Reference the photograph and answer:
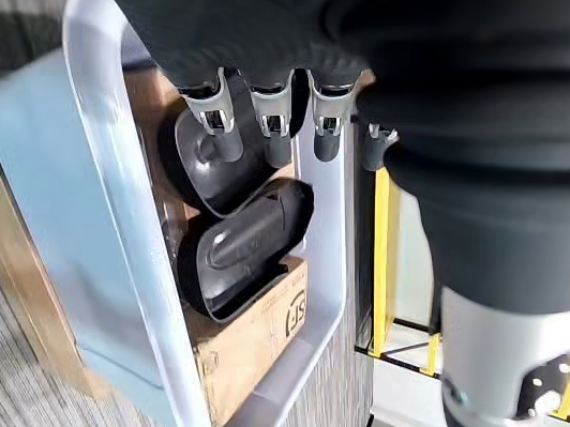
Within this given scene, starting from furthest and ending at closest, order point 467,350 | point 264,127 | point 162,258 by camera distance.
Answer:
1. point 162,258
2. point 264,127
3. point 467,350

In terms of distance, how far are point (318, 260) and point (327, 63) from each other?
21.83 inches

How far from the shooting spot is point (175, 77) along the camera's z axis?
0.353 feet

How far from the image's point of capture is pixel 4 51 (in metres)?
0.546

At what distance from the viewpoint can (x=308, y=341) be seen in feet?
1.850

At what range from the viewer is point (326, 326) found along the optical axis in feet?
1.959

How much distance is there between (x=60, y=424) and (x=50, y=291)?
1.190 ft

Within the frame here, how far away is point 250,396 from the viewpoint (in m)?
0.470

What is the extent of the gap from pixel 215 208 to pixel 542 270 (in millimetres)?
355

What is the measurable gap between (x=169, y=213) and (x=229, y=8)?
0.352 metres

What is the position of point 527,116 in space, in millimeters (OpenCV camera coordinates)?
(32, -13, 44)

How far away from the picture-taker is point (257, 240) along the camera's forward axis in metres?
0.457

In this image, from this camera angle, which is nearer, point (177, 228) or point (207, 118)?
point (207, 118)

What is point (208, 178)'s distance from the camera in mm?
373

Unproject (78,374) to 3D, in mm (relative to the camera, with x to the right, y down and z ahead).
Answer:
(-327, 256, 529)

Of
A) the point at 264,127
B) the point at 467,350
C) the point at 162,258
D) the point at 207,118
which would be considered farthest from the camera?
the point at 162,258

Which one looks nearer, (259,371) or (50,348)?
(259,371)

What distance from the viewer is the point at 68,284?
0.433 meters

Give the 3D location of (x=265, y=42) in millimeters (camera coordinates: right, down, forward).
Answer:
(-4, -38, 77)

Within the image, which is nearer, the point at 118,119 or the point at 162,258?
the point at 118,119

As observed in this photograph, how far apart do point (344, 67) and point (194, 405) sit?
32.3cm

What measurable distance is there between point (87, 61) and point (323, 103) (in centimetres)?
15.4

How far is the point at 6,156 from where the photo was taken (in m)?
0.399
